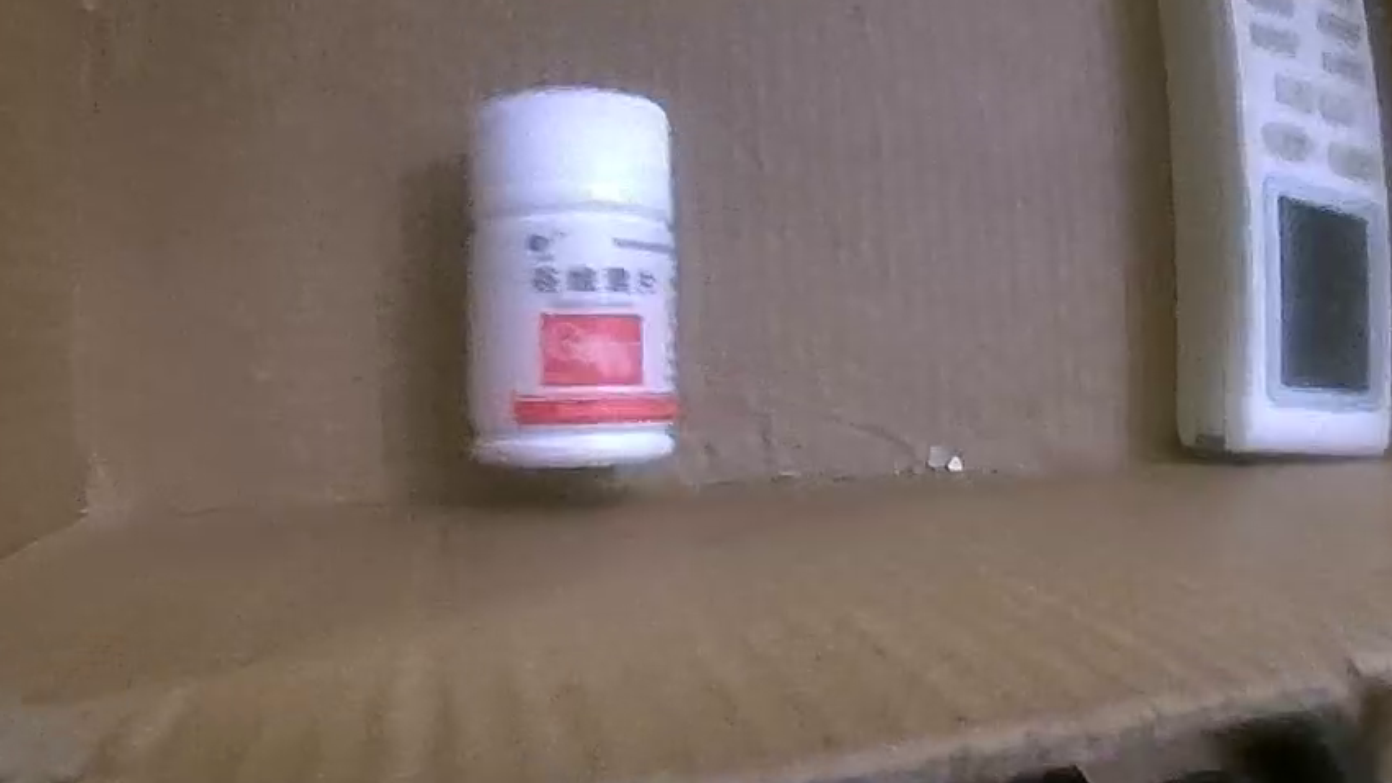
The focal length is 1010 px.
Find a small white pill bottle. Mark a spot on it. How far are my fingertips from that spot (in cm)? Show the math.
Where the fingertips would meet: at (664, 751), depth ≈ 13.1 cm
Small white pill bottle: at (572, 264), depth ≈ 12.1 cm
Forward = object depth - fingertip depth = 12.1 - 13.1 = -1.0 cm
Right of the fingertips ≈ -1.1 cm
Down from the fingertips ≈ -6.2 cm
Distance = sqrt(forward^2 + right^2 + down^2) = sqrt((-1.0)^2 + (-1.1)^2 + (-6.2)^2) = 6.4 cm
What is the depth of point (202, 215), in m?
0.133
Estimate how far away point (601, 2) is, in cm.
14.2
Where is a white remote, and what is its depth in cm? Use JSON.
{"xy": [1263, 20], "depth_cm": 14.6}
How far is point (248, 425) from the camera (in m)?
0.135
